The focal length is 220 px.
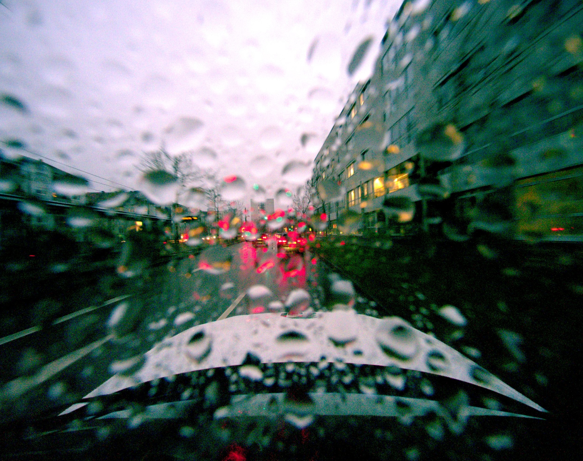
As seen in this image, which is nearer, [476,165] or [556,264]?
[556,264]

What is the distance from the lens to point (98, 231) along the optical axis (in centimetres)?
862

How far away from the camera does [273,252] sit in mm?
13283

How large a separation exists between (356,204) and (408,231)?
8433 mm

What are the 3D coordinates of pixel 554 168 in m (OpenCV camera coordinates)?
(10.15, -2.36, 8.54)

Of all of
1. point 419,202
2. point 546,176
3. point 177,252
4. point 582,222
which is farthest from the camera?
point 419,202

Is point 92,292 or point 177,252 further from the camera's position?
point 177,252

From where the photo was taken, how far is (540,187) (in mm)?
9151

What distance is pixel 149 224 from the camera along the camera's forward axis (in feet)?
45.1

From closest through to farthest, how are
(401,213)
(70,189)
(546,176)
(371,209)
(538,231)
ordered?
(538,231)
(546,176)
(371,209)
(401,213)
(70,189)

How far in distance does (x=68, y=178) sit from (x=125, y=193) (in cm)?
3111

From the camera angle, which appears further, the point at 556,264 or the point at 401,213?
the point at 401,213

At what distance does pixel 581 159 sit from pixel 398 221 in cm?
1478

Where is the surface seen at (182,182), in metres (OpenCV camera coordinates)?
(-8.77, -3.60, 16.92)

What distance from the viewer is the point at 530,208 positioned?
974 centimetres

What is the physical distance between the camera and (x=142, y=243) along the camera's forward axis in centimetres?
1141

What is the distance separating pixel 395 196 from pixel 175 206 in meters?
18.5

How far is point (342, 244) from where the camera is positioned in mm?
16821

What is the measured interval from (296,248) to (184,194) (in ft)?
34.3

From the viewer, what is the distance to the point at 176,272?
8735 mm

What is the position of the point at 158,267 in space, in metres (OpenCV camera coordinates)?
(-6.51, 1.80, 10.37)

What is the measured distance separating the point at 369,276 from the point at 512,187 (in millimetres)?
9418

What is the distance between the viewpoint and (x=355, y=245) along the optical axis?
51.0 ft
